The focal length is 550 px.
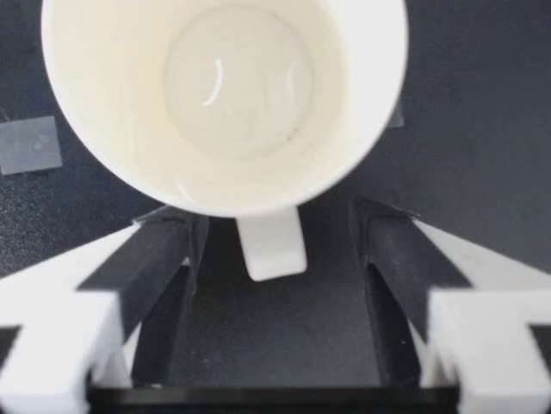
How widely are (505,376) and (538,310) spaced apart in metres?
0.012

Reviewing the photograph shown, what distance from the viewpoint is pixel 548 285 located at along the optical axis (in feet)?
0.234

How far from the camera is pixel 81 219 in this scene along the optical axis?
20.5 cm

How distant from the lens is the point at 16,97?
0.200 m

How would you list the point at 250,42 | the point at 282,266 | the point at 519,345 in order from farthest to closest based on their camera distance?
the point at 250,42 > the point at 282,266 > the point at 519,345

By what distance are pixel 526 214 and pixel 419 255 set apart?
6.00 inches

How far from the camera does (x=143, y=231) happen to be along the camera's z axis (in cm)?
9.7

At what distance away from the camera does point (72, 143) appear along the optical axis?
20.3 cm

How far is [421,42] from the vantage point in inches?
8.07

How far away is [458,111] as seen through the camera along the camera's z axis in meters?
0.209

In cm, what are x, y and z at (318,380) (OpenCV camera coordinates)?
(1.8, 6.5, 21.6)

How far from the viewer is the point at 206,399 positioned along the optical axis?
0.205 feet

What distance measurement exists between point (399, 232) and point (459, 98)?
0.436 feet

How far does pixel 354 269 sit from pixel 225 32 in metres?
0.100

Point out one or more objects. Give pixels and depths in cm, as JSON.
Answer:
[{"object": "handle", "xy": [271, 246], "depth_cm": 14.7}]

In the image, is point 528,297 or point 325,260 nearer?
point 528,297

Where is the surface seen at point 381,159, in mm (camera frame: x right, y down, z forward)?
(42, -21, 210)
